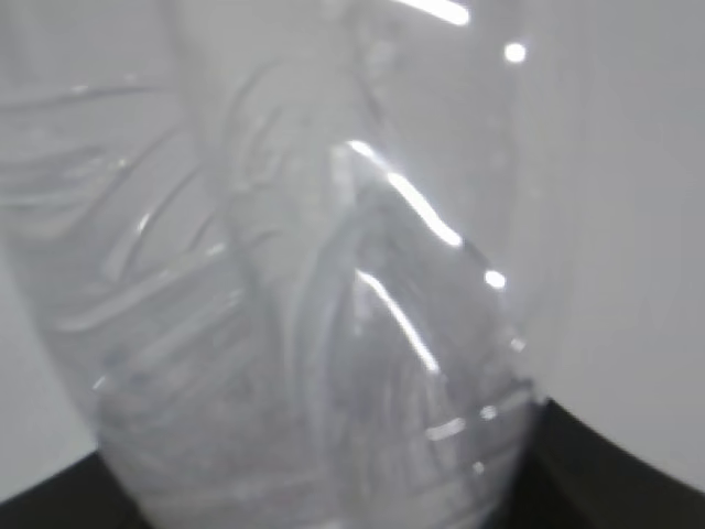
The camera is separated from the spot at pixel [616, 185] by 12.1 inches.
The distance from the camera to the spot at pixel [650, 377] is 11.1 inches.
The camera is separated from the spot at pixel [655, 189] by 11.9 inches.
As the crow flies, the spot at pixel [675, 137] to the spot at pixel [632, 397] is 5.7 inches.
The depth of the spot at pixel [632, 397] is 11.1 inches.
